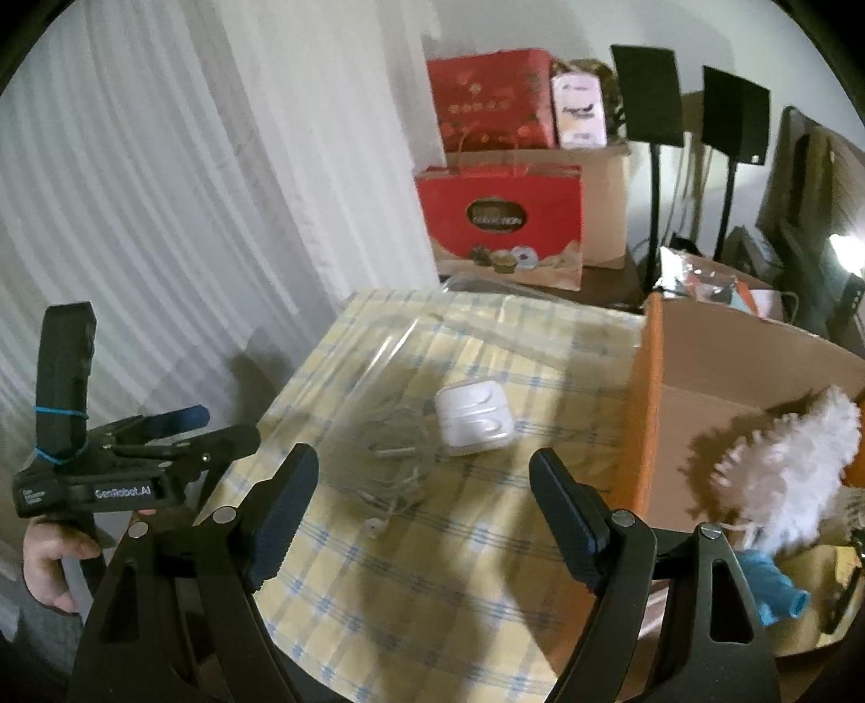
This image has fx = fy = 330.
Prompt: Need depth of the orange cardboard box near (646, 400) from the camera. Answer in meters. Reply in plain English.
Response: The range from the camera to the orange cardboard box near (646, 400) is 0.153 m.

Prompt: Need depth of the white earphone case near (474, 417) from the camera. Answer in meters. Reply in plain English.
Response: The range from the camera to the white earphone case near (474, 417) is 0.257 m.

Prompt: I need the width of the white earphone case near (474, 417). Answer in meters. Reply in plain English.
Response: In reality, the white earphone case near (474, 417) is 0.058 m wide.

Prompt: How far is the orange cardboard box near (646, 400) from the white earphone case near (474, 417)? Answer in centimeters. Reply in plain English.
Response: Measured point to point, the orange cardboard box near (646, 400) and the white earphone case near (474, 417) are 13.5 cm apart.

